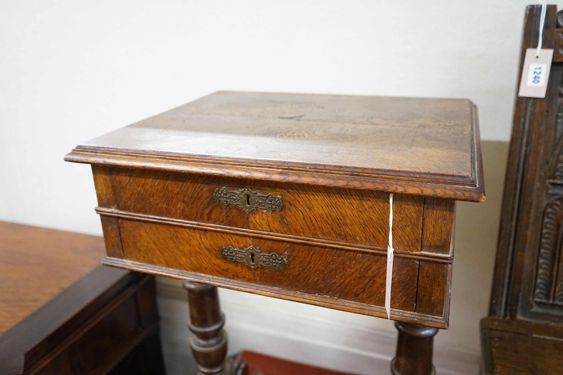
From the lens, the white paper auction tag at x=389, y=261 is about 844 mm away.
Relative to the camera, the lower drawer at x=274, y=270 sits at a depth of 916 mm.
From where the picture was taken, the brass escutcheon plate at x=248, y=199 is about 885 mm away.
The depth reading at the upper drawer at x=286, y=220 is 878 mm.
